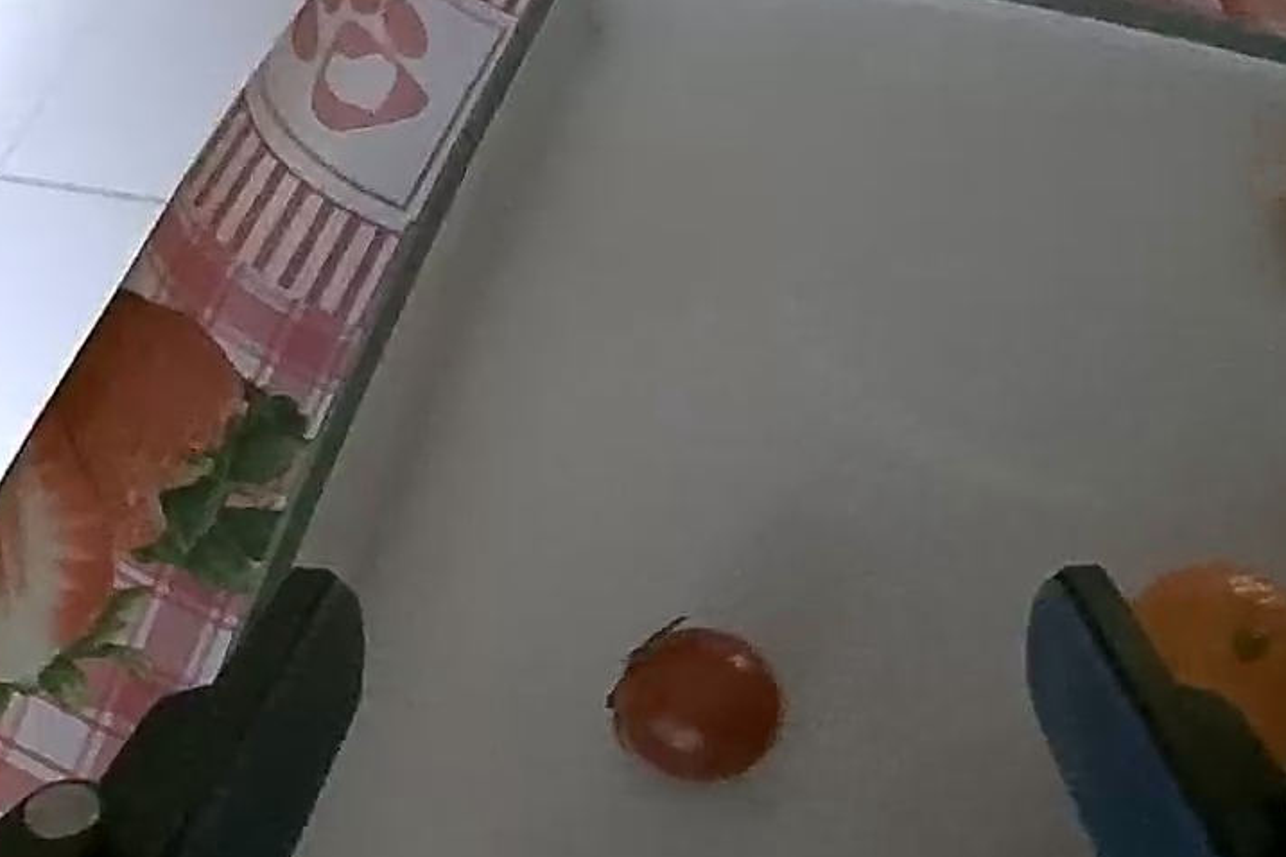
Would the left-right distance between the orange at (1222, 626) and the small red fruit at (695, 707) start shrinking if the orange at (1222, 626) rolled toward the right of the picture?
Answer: no
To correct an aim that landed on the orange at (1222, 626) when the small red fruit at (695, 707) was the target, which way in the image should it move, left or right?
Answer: left
